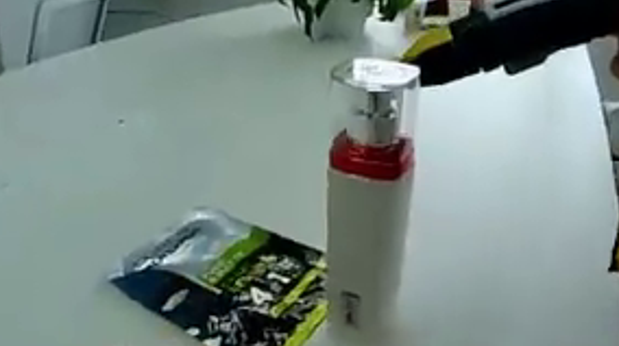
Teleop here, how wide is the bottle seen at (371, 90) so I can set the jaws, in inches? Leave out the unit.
1.6
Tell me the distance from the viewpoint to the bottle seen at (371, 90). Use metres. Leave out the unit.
0.204
